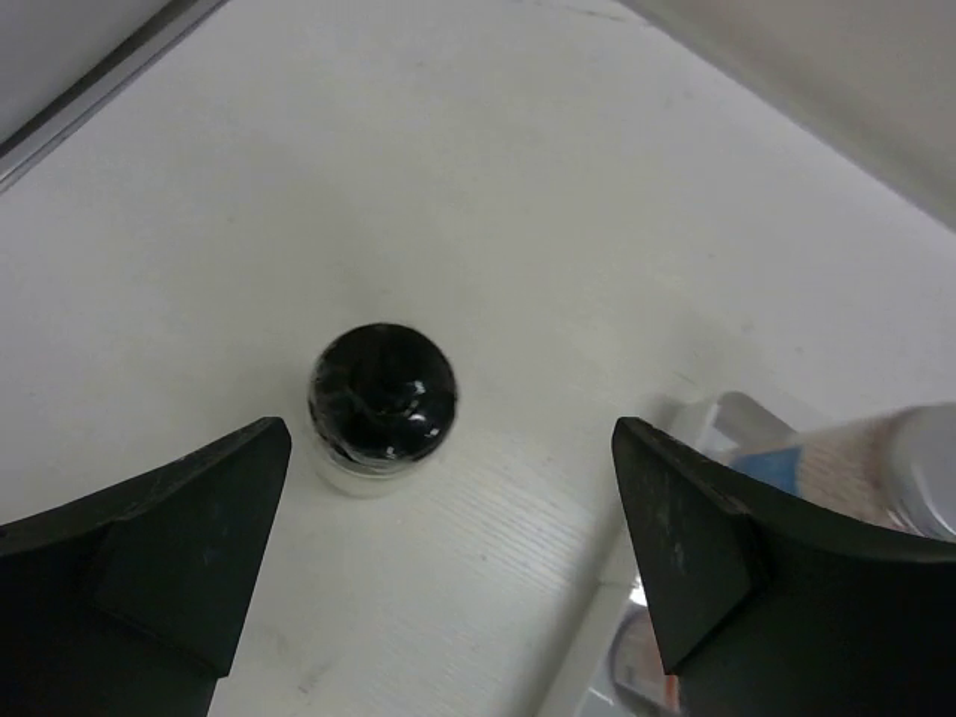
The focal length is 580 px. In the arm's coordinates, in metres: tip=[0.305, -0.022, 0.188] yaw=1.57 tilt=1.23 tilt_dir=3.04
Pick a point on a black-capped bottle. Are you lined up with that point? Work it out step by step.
Black-capped bottle: at (383, 402)
Where the gripper would land, going straight down: (398, 477)
Gap right in the image: about -0.010 m
Gap up in the image: about 0.023 m
Image right, in the arm's axes = (cos(yaw), sin(yaw)) = (cos(1.57), sin(1.57)) = (0.001, 1.000)
Image up, in the arm's axes = (-sin(yaw), cos(yaw)) = (-1.000, 0.001)
Move = gap right * image right + gap up * image up = -0.010 * (0.001, 1.000) + 0.023 * (-1.000, 0.001) = (-0.023, -0.010) m
Goal = tip + move = (0.305, -0.022) + (-0.023, -0.010) = (0.282, -0.032) m
Length of the move = sqrt((-0.023)^2 + (-0.010)^2) = 0.025 m
Lined up (within 0.02 m)? 0.025 >= 0.02, so no
